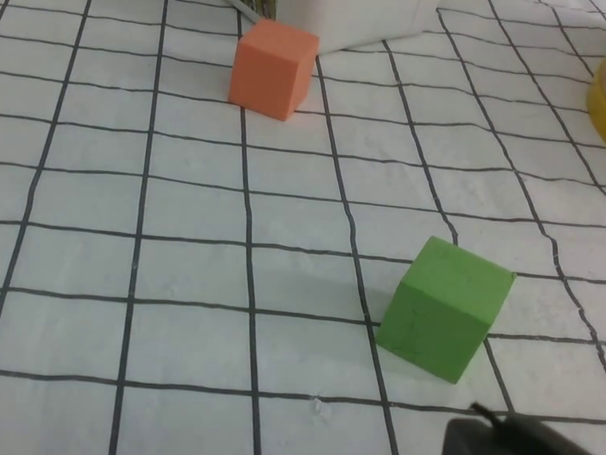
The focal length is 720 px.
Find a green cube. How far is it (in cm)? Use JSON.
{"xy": [444, 308], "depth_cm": 26.1}
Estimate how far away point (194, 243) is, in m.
0.313
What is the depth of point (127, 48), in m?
0.431
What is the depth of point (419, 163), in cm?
38.4
